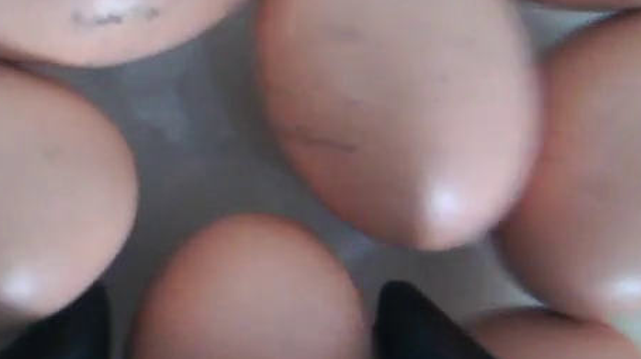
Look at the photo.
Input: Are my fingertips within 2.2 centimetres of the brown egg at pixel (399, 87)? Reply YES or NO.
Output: NO.
